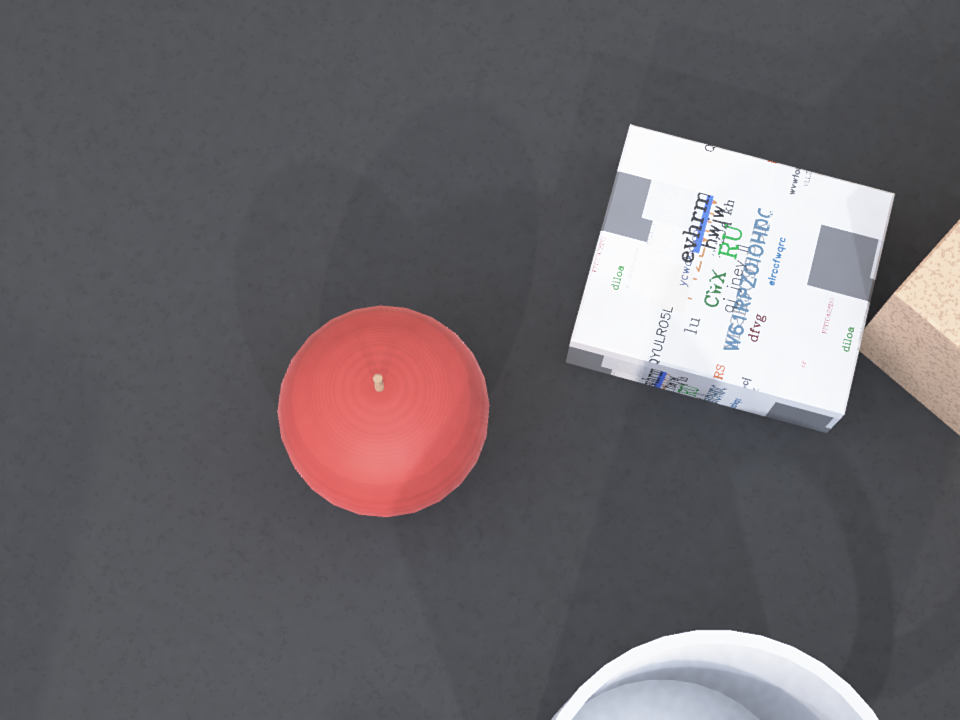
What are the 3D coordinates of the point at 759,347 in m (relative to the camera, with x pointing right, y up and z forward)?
(0.083, 0.004, 0.500)

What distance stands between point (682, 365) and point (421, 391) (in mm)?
82

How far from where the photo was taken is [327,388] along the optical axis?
0.47 metres

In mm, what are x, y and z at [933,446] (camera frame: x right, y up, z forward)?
(139, -27, 521)

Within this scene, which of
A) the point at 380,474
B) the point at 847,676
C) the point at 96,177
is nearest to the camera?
the point at 380,474

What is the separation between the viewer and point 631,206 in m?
0.51

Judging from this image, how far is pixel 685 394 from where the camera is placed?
1.716 feet

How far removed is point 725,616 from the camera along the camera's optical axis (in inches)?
19.94

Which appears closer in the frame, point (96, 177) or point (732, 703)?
point (732, 703)

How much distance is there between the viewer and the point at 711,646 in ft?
1.31

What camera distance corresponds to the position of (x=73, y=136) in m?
0.55

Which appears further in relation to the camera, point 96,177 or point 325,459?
point 96,177

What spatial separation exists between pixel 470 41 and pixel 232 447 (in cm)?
15.4

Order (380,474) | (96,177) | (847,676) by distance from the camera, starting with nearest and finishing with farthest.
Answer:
(380,474) → (847,676) → (96,177)

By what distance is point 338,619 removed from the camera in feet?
1.66

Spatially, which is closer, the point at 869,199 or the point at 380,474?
the point at 380,474

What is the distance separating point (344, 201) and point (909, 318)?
0.18m

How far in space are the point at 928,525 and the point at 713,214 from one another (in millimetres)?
115

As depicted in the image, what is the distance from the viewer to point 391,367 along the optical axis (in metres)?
0.47

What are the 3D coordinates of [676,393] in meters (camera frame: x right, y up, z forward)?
(0.061, -0.010, 0.524)

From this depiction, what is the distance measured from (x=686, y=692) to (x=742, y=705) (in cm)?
1.7

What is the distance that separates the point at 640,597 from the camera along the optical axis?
50.8 centimetres

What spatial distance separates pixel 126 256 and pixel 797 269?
20.8cm
